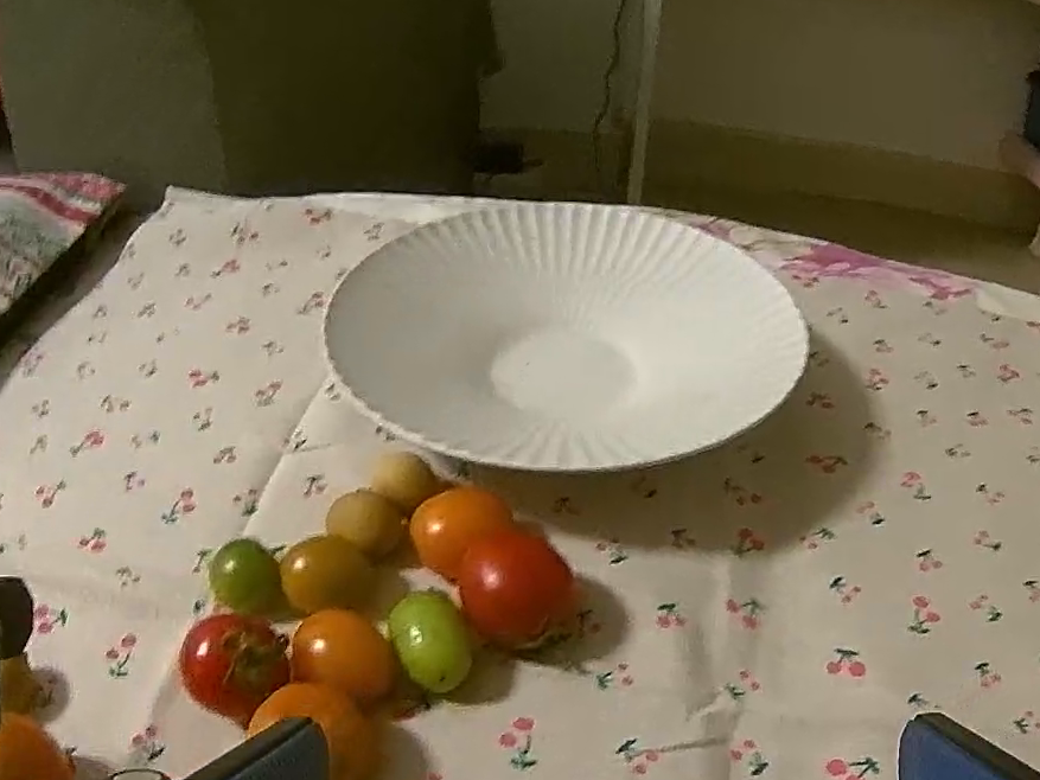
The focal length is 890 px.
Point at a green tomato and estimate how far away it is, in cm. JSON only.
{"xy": [426, 624], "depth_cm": 27.6}
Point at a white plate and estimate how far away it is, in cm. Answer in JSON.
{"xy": [511, 334], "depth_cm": 41.4}
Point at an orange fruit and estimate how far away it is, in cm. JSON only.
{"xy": [17, 762], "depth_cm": 21.1}
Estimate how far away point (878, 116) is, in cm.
127.0
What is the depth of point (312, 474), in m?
0.35
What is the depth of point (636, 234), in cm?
43.6
